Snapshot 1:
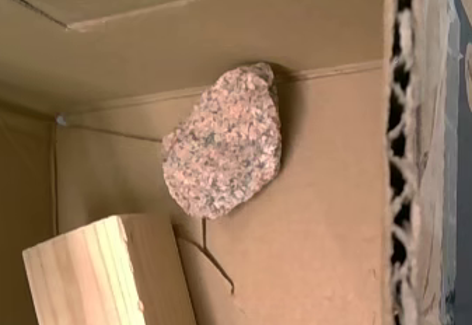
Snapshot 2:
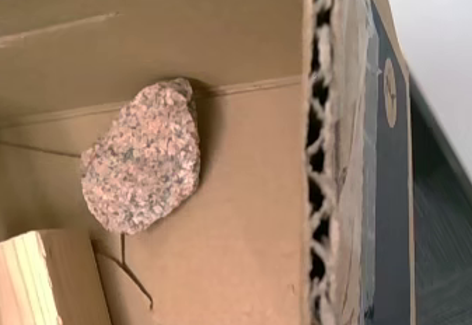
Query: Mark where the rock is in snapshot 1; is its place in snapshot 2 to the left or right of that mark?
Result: Left
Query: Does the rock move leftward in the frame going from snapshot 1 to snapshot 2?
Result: Yes
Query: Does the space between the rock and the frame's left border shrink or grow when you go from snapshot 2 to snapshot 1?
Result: Grow
